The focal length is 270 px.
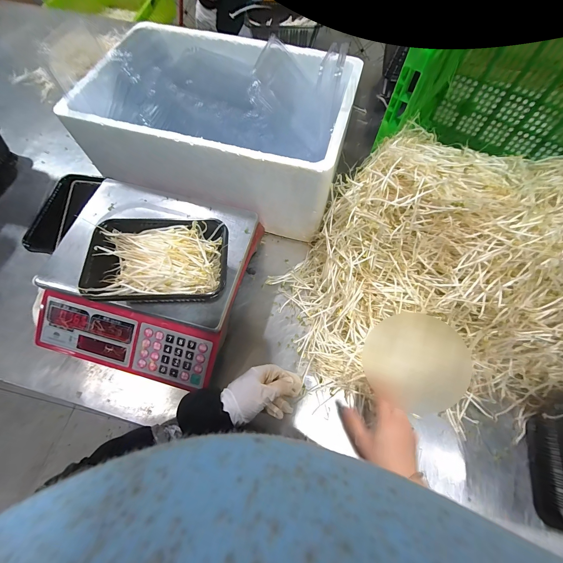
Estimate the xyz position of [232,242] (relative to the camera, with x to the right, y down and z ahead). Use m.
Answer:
(-0.081, -0.065, 0.451)

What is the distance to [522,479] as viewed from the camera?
1.338 ft

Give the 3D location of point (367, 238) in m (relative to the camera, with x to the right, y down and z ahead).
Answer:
(0.148, -0.074, 0.465)

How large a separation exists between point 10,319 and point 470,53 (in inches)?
43.16

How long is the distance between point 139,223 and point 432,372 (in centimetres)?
50.3

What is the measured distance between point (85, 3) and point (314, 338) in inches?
67.11

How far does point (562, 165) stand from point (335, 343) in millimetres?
432

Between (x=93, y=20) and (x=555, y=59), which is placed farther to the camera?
(x=93, y=20)

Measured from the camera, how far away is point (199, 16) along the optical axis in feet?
3.331

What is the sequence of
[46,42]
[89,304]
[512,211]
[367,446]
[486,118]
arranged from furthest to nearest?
[46,42] → [486,118] → [89,304] → [512,211] → [367,446]

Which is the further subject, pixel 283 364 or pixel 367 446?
pixel 283 364

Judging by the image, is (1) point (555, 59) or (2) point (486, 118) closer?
(1) point (555, 59)

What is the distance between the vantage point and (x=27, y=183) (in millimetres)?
614

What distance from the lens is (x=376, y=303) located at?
1.524 ft

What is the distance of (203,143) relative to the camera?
421mm

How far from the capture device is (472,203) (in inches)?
14.95

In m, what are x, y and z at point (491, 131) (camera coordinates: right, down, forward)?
(0.517, -0.369, 0.669)

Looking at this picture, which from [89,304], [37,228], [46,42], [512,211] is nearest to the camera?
[512,211]

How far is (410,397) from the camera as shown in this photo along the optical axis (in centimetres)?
44.8

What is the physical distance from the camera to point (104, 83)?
49.6 centimetres

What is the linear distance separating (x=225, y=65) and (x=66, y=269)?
506 mm

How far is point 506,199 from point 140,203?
0.578m

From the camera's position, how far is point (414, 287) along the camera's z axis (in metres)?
0.455
